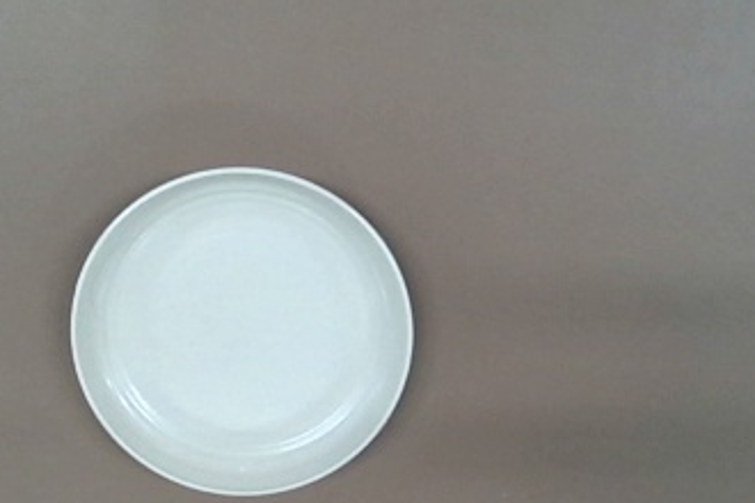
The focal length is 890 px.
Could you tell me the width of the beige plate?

20.1 centimeters or so.

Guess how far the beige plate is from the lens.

It's about 53.6 centimeters away.

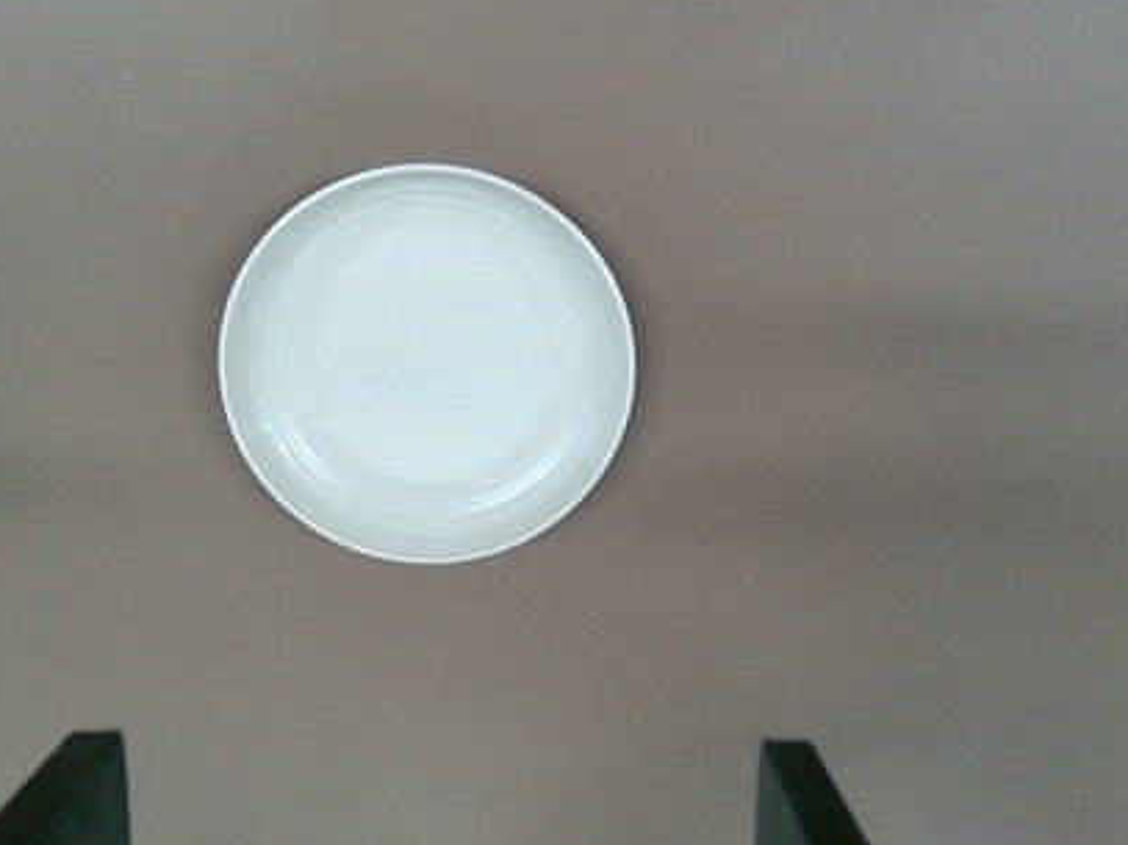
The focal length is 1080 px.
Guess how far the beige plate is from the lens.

It's about 53.3 centimeters away.

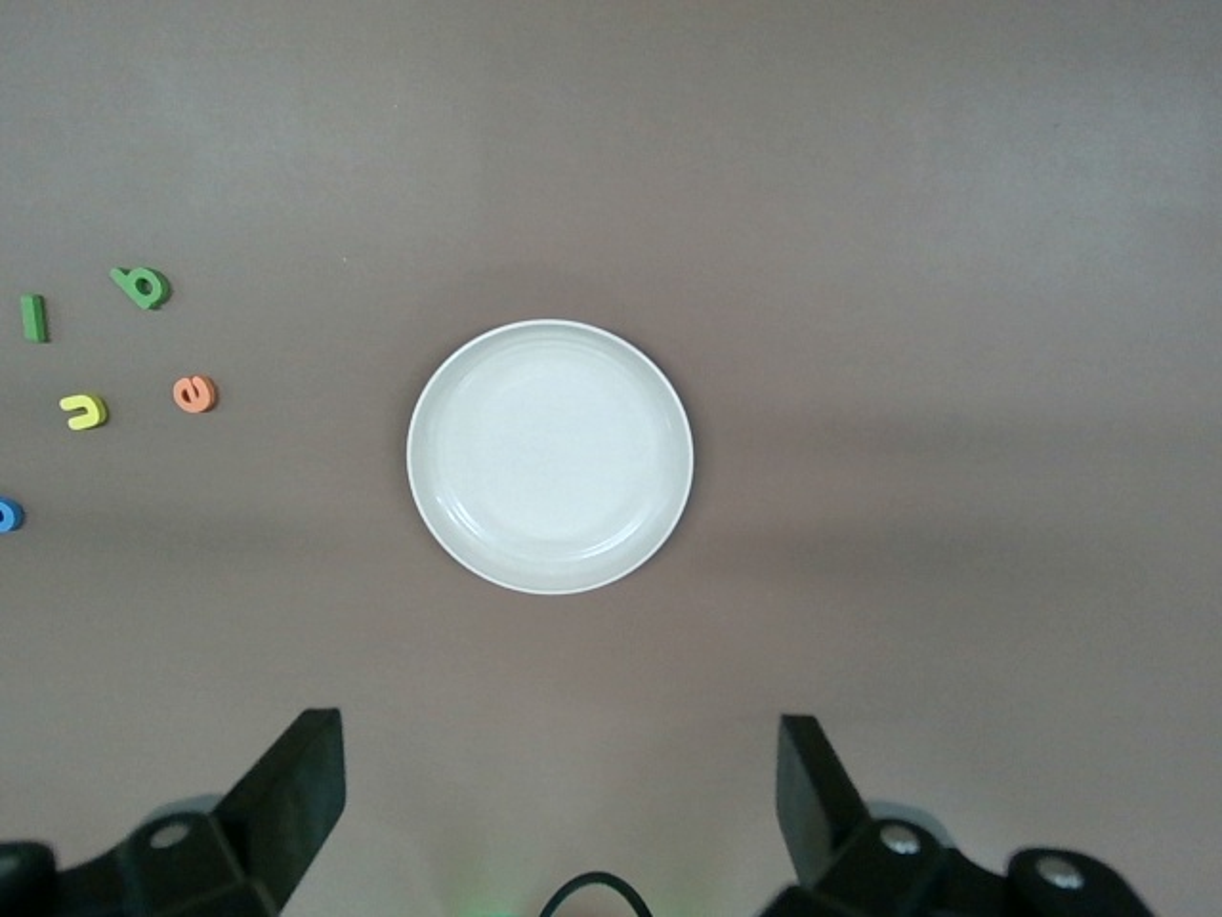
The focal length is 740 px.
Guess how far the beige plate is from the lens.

It's about 53.5 centimeters away.

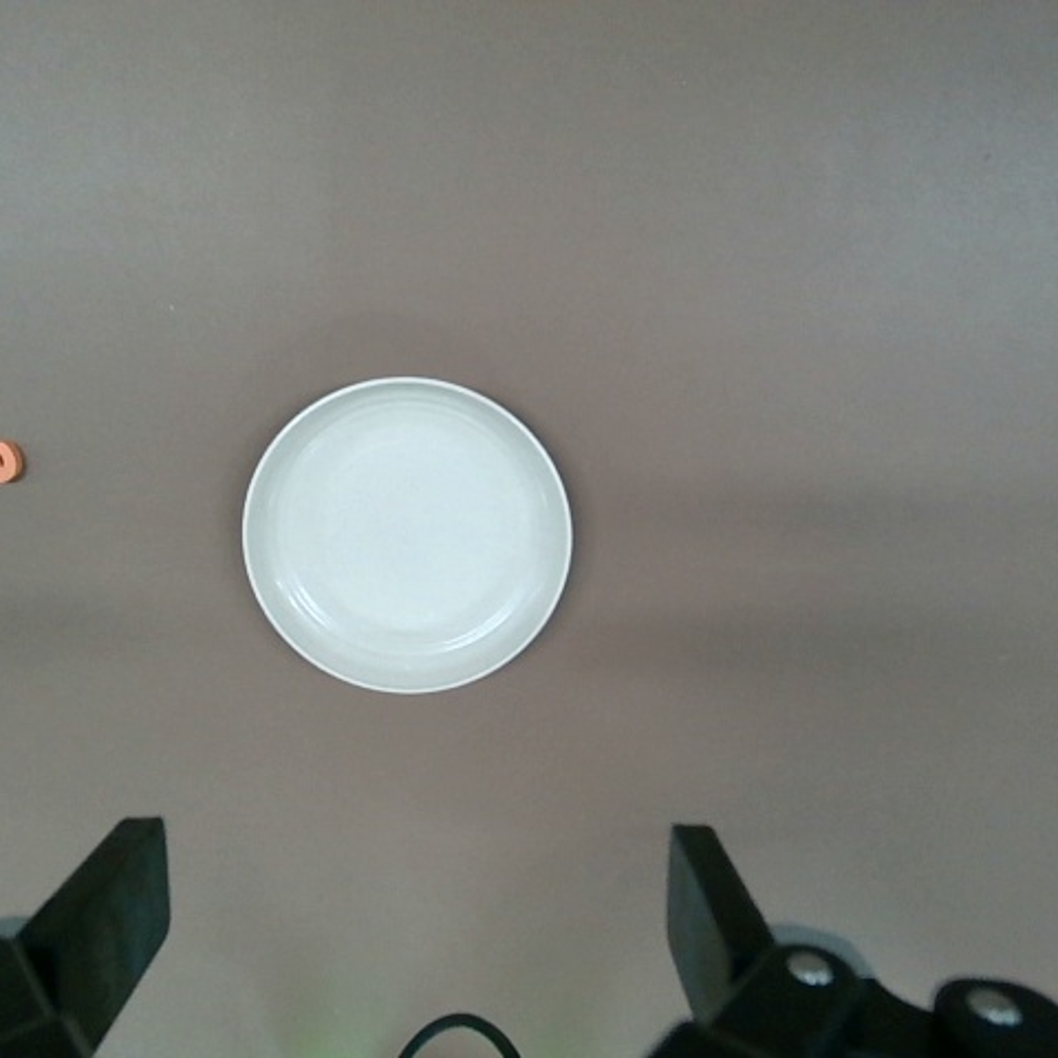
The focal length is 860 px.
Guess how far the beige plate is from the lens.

It's about 53.6 centimeters away.

